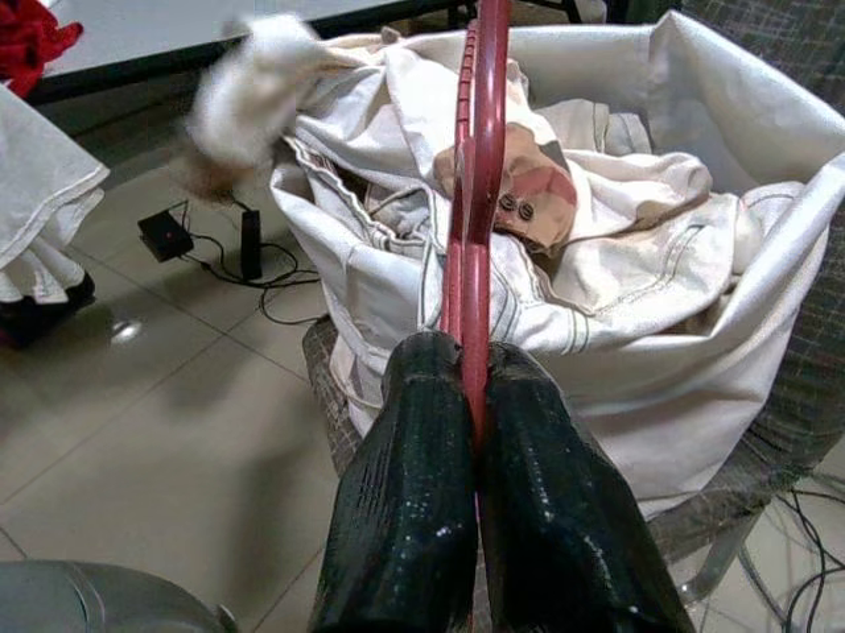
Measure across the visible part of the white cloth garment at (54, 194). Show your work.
True size ≈ 21.1 cm
Edges: (54, 125), (54, 302)
Size in the image = 302 - 125 = 177 px
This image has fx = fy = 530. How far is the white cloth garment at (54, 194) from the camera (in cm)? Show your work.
Distance = focal length × true size / size in the image = 530 × 21.1 / 177 = 63.2 cm
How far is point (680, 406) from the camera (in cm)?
38.6
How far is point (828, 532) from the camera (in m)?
0.869
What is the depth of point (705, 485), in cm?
50.2
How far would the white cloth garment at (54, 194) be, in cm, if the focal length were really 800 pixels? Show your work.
Distance = focal length × true size / size in the image = 800 × 21.1 / 177 = 95.4 cm
